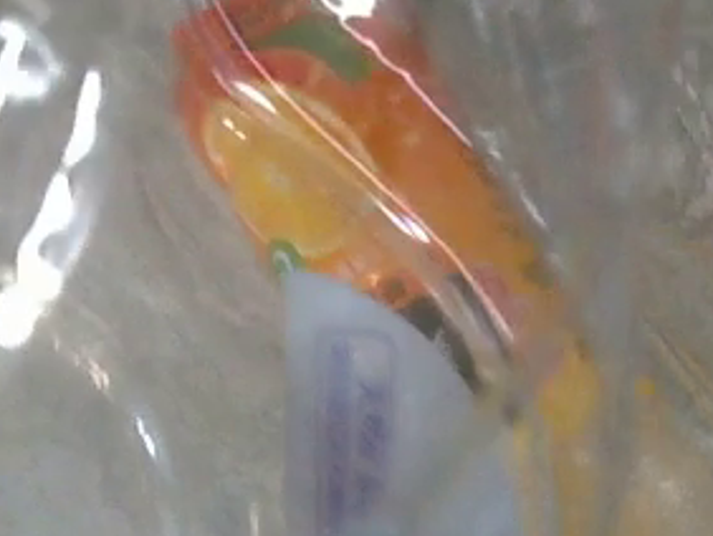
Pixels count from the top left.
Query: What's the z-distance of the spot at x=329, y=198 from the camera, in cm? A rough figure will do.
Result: I'd estimate 21 cm.
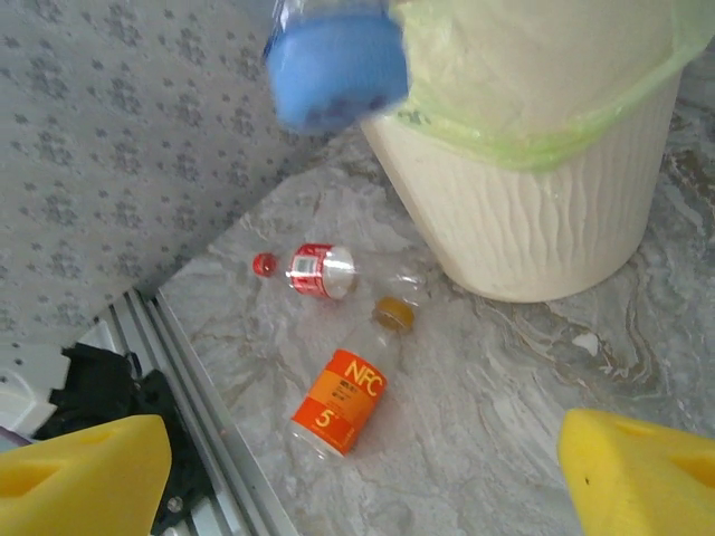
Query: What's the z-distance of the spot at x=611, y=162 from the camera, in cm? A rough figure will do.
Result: I'd estimate 28 cm.
